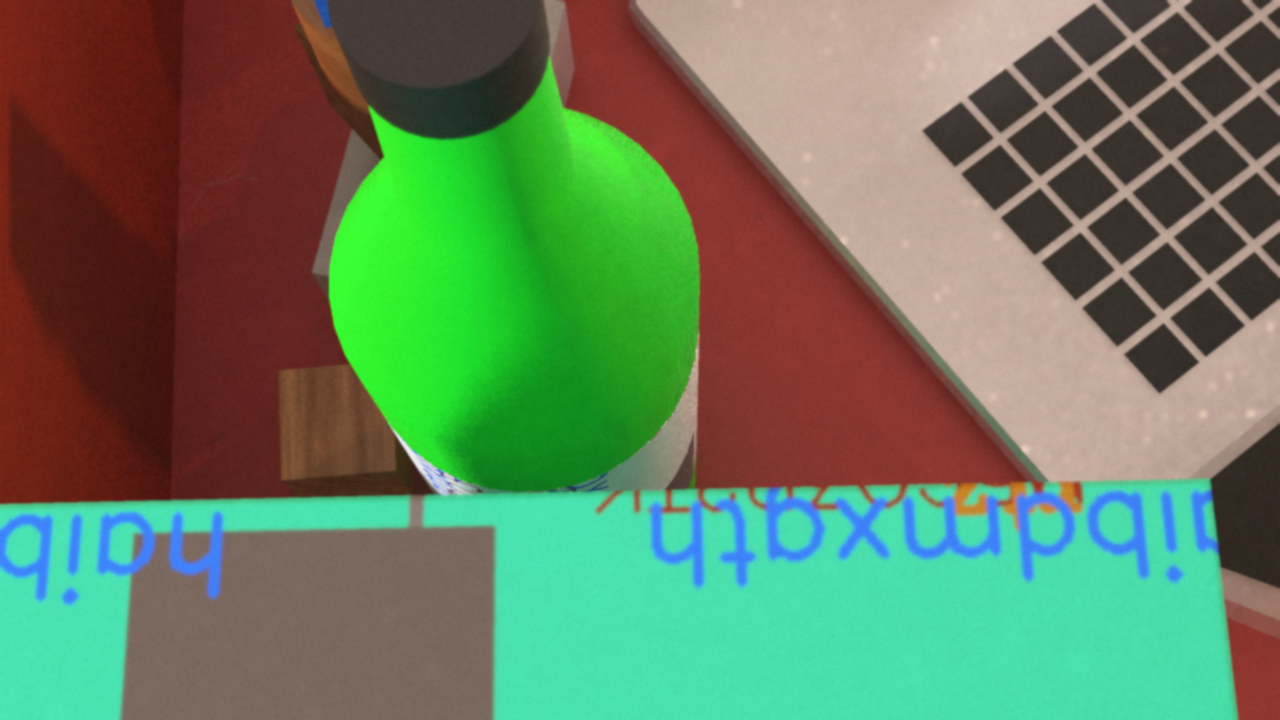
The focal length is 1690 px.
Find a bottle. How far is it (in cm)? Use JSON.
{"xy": [511, 264], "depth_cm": 29.5}
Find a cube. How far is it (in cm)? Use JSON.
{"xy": [337, 437], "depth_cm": 49.6}
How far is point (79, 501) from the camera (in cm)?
44.4
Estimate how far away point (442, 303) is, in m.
0.305
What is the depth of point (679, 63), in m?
0.553
